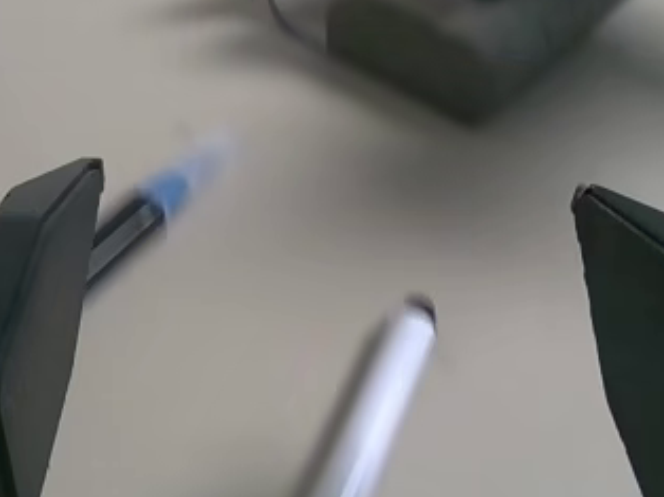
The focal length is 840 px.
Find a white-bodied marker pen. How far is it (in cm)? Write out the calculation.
Position in the image: (345, 470)
Endpoints: (337, 412), (393, 437)
Apparent size = sqrt((393 - 337)^2 + (437 - 412)^2) = 61 px
Physical size ≈ 1.2 cm
Depth = focal length * physical size / apparent size = 840 * 1.2 / 61 = 16.5 cm
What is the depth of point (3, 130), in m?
0.233
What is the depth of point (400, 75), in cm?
25.7
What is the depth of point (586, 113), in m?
0.259
